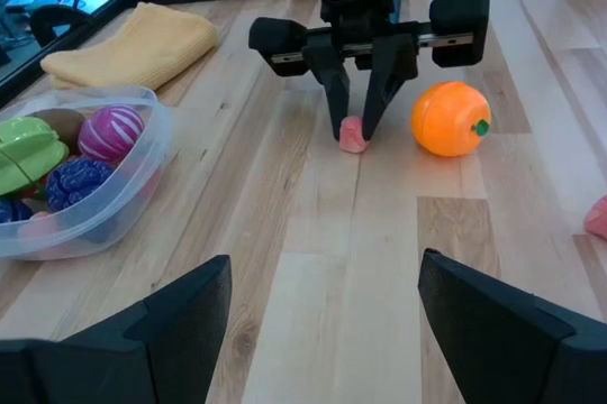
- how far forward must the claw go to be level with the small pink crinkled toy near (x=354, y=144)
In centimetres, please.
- 20.2 centimetres
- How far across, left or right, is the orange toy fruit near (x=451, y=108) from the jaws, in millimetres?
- 106 millimetres to the right
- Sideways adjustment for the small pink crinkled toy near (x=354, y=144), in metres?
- 0.043 metres to the right
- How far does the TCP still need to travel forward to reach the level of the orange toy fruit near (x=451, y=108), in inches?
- 6.8 inches
